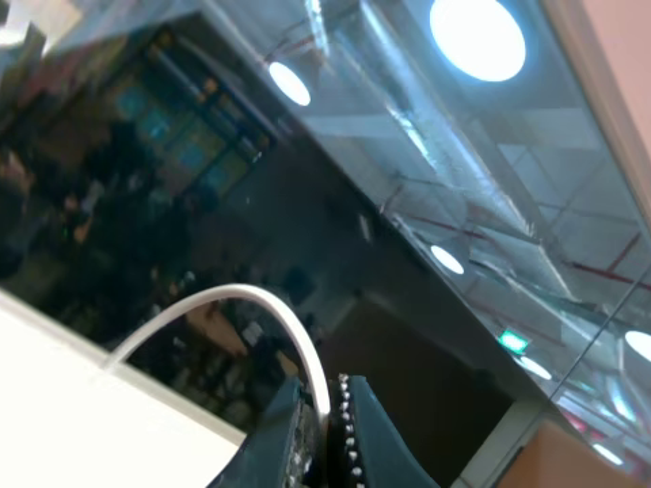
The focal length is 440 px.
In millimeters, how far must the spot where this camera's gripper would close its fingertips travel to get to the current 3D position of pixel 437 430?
1083

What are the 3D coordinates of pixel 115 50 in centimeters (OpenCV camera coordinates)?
(-114.8, -105.9, 239.4)

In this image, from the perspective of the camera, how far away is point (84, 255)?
243.2 centimetres

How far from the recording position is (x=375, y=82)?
252.8cm

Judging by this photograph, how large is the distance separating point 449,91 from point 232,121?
128.8 cm

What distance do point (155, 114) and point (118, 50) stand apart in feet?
1.231

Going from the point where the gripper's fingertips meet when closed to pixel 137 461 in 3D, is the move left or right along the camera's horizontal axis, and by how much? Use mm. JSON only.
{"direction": "left", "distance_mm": 267}

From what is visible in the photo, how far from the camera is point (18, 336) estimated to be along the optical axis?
53.0 centimetres

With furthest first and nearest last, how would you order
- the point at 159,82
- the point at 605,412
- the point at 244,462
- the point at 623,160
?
the point at 605,412 → the point at 159,82 → the point at 623,160 → the point at 244,462

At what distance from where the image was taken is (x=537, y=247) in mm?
2940

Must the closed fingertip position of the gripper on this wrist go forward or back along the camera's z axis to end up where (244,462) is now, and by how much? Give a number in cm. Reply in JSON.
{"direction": "back", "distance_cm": 3.5}

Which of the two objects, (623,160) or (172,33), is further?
(172,33)

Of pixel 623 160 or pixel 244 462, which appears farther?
pixel 623 160

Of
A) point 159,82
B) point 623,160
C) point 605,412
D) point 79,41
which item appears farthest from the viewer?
point 605,412

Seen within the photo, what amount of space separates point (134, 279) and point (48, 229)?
51.9 cm

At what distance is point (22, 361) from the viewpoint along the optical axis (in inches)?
21.06

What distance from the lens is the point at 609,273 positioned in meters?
2.802

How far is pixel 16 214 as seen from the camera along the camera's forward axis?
89.79 inches

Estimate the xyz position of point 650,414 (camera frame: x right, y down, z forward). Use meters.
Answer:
(2.544, 1.334, 3.416)

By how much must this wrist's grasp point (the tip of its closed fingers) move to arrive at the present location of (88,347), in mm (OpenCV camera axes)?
(-323, 108, 504)

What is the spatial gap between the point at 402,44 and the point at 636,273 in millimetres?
1995

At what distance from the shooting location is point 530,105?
6.967 feet

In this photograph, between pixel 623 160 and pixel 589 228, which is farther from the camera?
pixel 589 228

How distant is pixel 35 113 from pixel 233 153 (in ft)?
3.455

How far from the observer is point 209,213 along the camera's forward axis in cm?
269.2

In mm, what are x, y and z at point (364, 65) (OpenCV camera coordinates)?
(217, -1001, 2470)

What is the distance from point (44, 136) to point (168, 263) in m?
0.933
